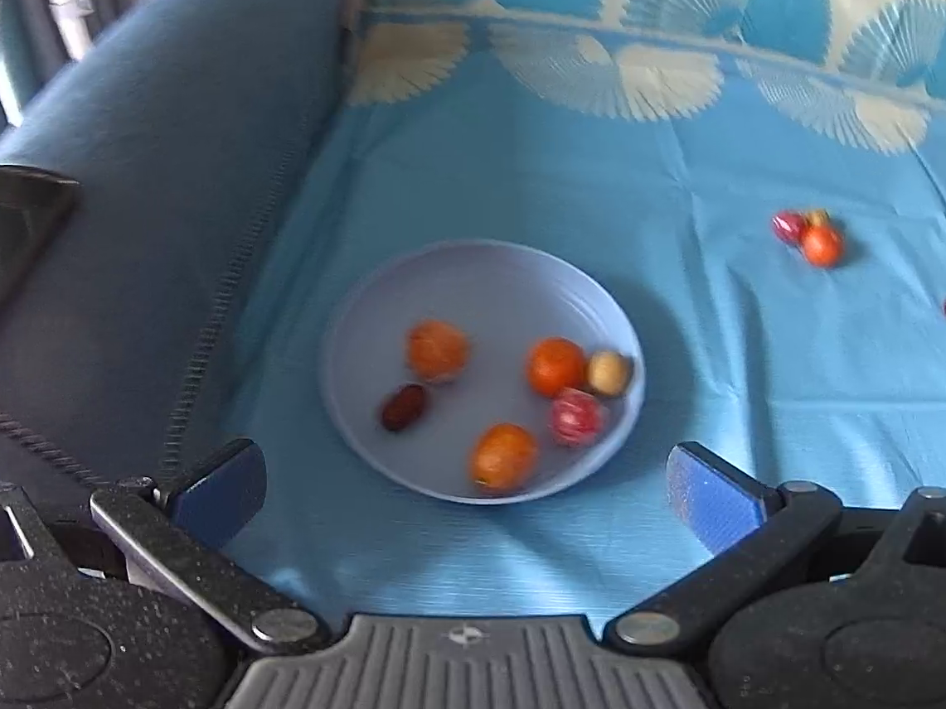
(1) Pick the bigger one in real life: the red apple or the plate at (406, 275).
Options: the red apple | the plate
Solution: the plate
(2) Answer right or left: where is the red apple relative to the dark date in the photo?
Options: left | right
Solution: right
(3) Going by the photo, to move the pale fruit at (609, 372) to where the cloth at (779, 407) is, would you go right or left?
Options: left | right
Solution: right
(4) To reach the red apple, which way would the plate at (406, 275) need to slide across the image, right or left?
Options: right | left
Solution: right
